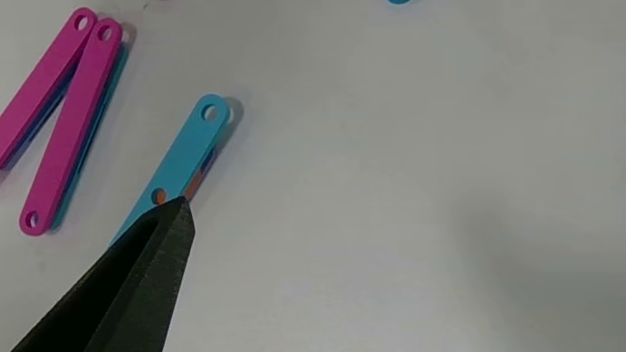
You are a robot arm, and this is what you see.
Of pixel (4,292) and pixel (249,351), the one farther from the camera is pixel (4,292).
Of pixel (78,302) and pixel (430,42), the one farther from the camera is pixel (430,42).
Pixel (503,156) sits 25.8 cm from the camera.
